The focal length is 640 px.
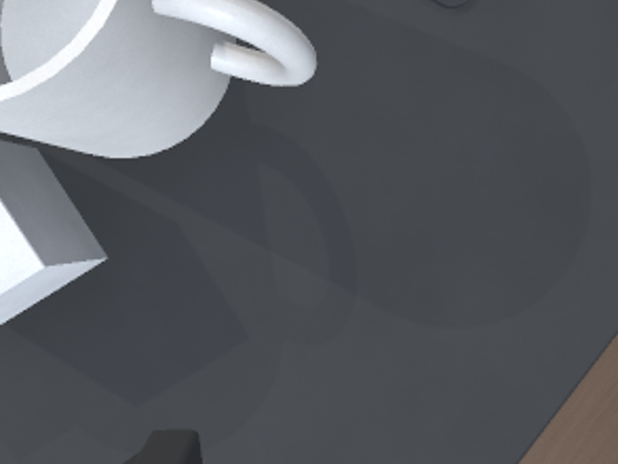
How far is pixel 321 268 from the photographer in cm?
24.4

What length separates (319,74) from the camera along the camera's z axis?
243 mm

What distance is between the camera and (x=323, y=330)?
0.800ft

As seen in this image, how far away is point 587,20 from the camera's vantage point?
233 millimetres

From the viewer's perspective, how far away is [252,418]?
0.810 ft
